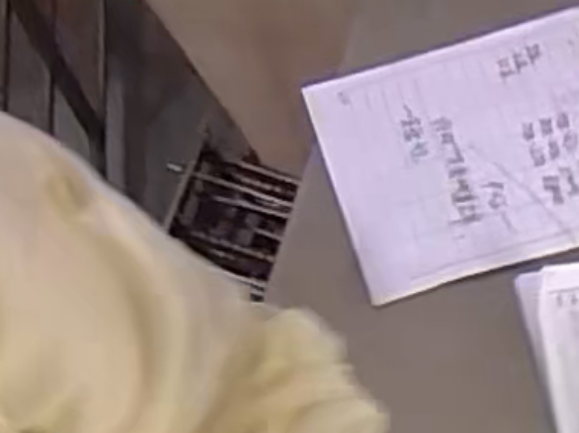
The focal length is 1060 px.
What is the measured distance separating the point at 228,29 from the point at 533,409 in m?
0.513

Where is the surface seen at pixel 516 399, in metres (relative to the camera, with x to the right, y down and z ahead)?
(0.125, 0.101, 0.572)

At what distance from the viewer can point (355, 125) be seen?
0.642m

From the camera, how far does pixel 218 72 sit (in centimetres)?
103.2

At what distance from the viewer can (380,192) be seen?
2.033ft

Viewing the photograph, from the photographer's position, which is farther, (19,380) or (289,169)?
(289,169)

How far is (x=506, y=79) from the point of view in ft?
2.112

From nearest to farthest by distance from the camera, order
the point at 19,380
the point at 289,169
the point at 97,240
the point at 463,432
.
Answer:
the point at 19,380, the point at 97,240, the point at 463,432, the point at 289,169

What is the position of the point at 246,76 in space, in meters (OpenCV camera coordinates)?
(-0.039, -0.131, 1.015)

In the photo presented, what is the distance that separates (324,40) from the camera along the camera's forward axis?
0.899 meters

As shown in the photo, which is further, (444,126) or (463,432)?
(444,126)

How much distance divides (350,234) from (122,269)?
0.284 metres

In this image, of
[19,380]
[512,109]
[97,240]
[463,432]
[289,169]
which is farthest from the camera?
[289,169]

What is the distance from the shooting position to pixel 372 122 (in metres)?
0.642

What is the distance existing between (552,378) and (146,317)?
30.7cm

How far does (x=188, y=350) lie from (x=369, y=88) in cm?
33.4

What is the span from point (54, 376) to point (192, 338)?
56 millimetres

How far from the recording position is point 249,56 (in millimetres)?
985

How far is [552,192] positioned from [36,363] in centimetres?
38.4

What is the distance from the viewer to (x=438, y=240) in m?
0.607

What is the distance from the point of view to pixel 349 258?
0.608m

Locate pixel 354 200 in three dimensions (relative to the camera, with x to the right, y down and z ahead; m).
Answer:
(0.038, -0.009, 0.617)

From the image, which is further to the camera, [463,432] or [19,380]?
[463,432]
